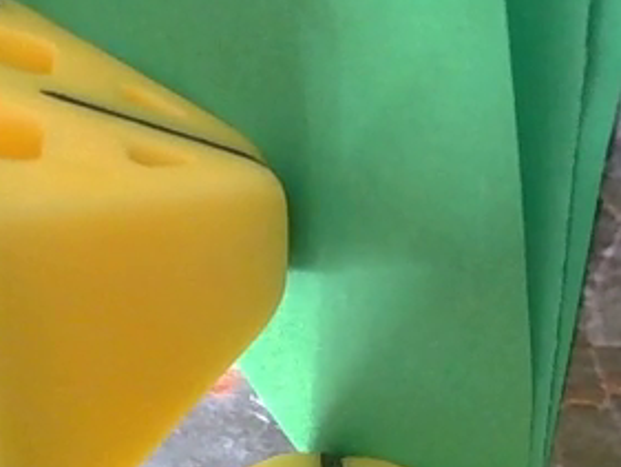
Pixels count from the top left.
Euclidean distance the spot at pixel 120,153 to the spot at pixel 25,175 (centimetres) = 1
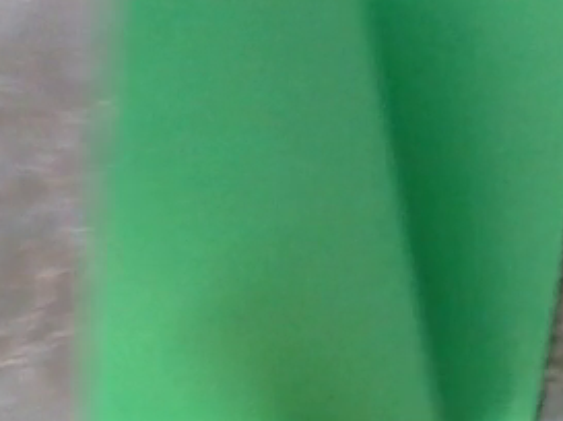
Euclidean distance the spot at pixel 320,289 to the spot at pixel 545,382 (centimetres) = 4
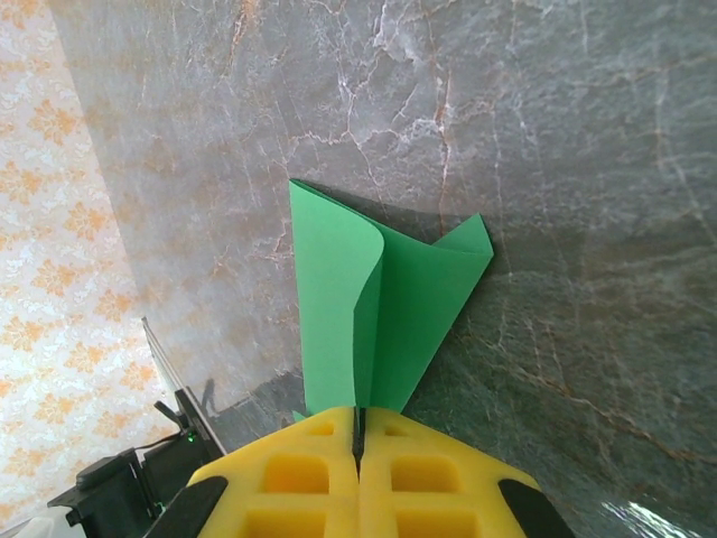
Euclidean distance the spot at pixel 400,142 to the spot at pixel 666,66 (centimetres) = 5
